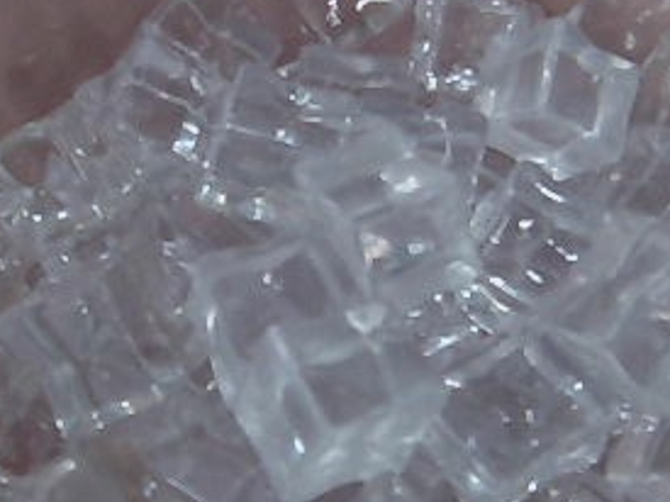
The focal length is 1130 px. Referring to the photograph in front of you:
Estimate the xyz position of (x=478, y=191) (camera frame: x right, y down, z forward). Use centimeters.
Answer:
(2.5, -1.0, 20.1)

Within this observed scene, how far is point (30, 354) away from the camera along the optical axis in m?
0.176

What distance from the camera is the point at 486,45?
229 millimetres

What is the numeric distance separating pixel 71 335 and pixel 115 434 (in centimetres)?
1.8

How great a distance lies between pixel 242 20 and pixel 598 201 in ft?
0.254

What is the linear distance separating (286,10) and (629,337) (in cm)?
9.5

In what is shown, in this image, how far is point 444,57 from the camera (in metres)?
0.227

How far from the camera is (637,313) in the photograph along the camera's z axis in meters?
0.186

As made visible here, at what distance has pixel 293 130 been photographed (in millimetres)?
206

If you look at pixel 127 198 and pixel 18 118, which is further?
pixel 18 118

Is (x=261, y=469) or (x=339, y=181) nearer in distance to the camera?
(x=261, y=469)

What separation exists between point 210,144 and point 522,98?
0.060 metres

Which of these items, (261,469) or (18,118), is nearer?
(261,469)

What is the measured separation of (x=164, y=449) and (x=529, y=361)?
0.059 meters

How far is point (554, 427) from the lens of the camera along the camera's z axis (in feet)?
0.585

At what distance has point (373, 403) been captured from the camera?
177 mm

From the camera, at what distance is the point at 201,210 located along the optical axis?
0.637ft

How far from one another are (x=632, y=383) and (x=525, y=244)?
30mm

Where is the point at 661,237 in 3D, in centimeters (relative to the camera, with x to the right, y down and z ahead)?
(5.4, -0.2, 19.2)

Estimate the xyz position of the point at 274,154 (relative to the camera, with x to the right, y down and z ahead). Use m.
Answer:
(-0.011, -0.017, 0.201)

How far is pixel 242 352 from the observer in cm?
17.9
